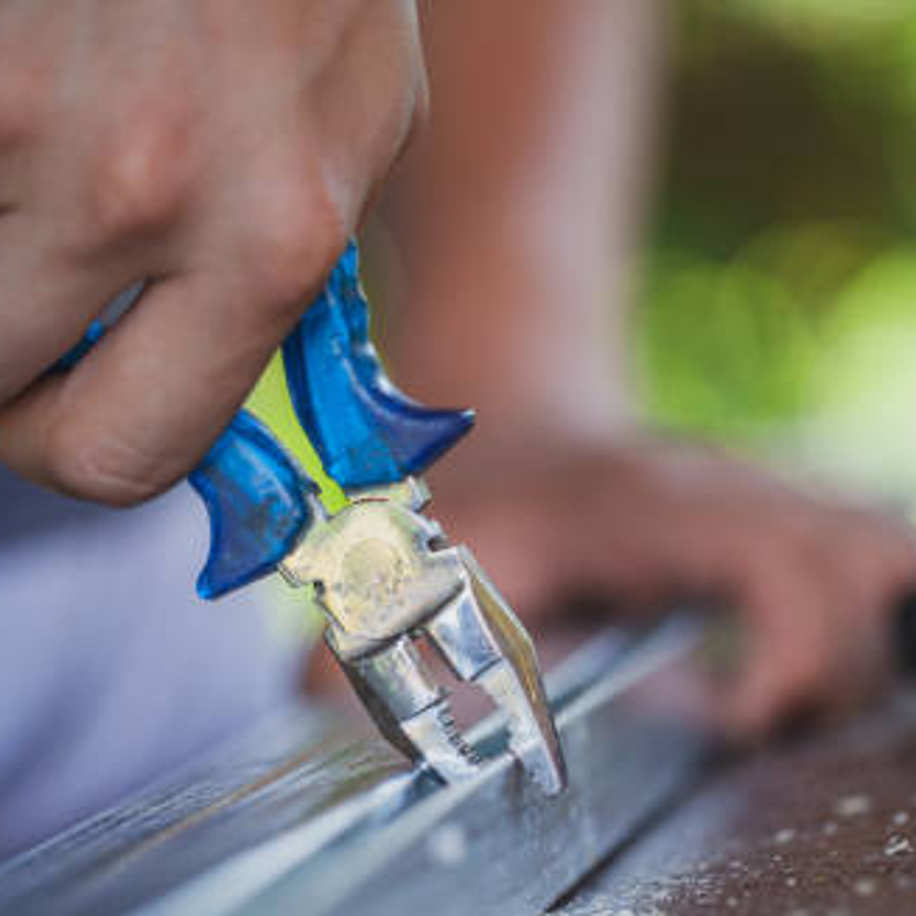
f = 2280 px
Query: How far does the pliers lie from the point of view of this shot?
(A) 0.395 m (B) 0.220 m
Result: (A) 0.395 m
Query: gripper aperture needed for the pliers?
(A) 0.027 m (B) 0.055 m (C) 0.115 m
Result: (B) 0.055 m
